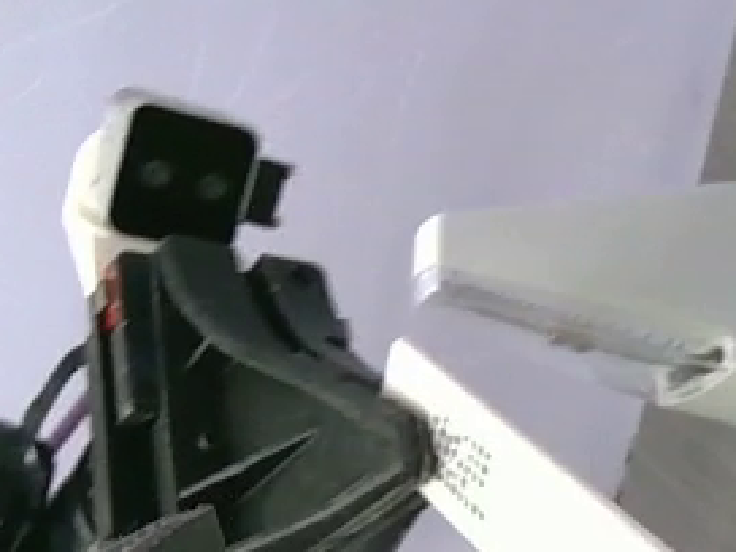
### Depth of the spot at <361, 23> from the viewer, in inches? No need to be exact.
Around 28 inches

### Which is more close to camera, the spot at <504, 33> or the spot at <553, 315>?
The spot at <553, 315>

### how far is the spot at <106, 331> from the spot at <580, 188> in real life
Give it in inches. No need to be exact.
Around 19 inches

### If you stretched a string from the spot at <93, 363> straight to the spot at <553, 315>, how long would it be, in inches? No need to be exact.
Around 9 inches

